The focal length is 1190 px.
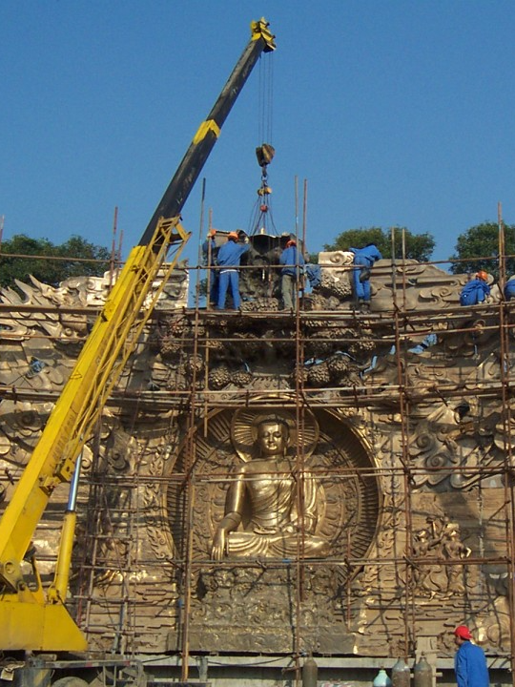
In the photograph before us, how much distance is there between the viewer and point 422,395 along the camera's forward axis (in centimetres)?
1852

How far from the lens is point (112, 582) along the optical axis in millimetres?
18422

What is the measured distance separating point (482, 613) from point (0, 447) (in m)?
7.89

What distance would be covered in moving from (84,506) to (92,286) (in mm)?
3808

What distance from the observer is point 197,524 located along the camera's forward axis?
19.5 meters

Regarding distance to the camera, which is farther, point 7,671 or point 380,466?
point 380,466

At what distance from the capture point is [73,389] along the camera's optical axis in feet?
50.0

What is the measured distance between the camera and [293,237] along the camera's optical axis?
20.8 meters

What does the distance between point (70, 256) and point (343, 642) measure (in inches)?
845

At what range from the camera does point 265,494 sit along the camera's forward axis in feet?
64.0

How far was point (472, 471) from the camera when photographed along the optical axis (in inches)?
720

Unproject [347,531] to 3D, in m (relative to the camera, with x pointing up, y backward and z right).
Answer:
(-2.99, -18.94, 1.43)

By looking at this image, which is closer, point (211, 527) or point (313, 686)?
point (313, 686)

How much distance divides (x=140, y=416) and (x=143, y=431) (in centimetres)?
26

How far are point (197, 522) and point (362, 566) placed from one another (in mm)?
2934

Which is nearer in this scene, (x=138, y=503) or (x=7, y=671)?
(x=7, y=671)

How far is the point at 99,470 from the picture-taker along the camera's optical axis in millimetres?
18797

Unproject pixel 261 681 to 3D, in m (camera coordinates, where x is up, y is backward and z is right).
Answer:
(-4.79, -16.88, 0.06)

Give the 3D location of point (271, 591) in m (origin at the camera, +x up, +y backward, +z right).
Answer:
(-3.71, -17.86, 0.21)

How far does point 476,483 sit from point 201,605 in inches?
181

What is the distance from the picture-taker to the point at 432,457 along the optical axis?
1872 centimetres
